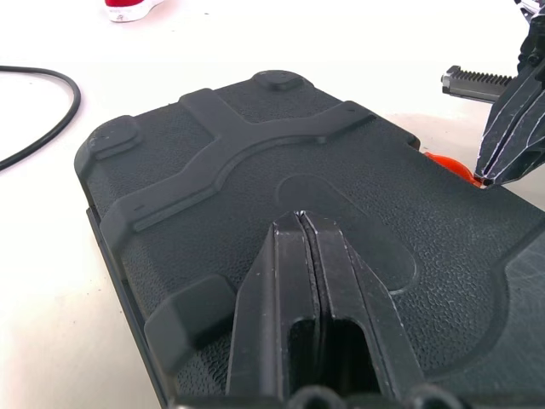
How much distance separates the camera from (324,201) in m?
0.127

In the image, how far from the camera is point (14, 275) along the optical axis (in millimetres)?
174

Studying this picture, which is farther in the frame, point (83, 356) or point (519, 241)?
point (83, 356)

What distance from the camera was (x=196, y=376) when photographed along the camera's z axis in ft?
0.290

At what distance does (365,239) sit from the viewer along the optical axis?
0.114m

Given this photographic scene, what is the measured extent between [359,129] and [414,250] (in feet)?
0.236

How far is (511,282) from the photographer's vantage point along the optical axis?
103 mm

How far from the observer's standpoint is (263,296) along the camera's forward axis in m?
0.063

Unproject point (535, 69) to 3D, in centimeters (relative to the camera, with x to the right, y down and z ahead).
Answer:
(11.6, -6.1, 14.6)

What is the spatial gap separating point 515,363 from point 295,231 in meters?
0.069

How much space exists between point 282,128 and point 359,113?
41 mm

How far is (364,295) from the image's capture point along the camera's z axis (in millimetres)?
63

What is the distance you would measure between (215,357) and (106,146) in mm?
110

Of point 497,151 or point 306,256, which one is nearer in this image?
point 306,256

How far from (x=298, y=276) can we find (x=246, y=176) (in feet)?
0.255

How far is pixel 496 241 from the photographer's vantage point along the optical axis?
0.376 feet

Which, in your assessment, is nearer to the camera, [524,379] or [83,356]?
[524,379]

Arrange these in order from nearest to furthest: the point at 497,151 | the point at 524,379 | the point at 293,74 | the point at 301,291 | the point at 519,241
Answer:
the point at 301,291 < the point at 524,379 < the point at 519,241 < the point at 497,151 < the point at 293,74

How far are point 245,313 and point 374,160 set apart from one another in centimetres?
10.5

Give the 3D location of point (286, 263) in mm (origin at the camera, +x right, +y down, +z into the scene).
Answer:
(3, 11, 67)

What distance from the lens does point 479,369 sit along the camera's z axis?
0.086m

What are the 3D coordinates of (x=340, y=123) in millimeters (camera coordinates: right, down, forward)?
(33, -41, 162)

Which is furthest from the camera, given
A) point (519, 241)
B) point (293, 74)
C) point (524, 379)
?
point (293, 74)
